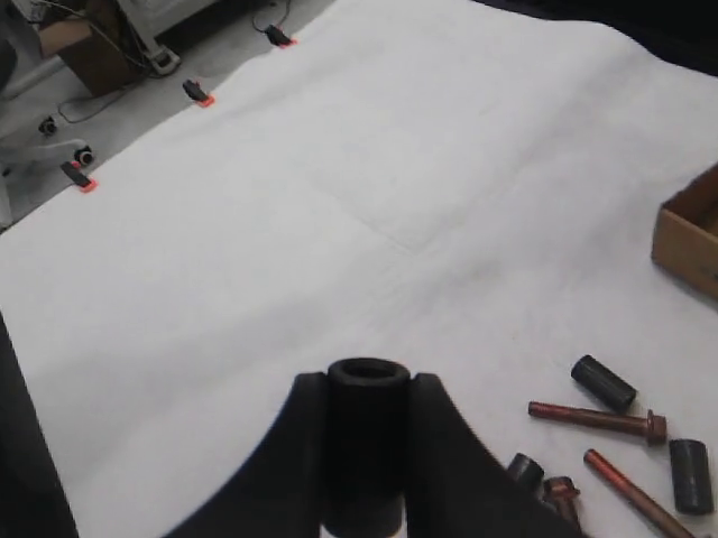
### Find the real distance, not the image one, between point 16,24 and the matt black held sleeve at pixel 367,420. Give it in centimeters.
338.1 cm

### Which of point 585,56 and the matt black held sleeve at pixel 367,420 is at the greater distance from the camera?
Point 585,56 is further.

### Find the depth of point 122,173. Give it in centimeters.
Estimated at 62.8 cm.

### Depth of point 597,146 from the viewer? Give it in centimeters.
Approximately 45.5 cm.

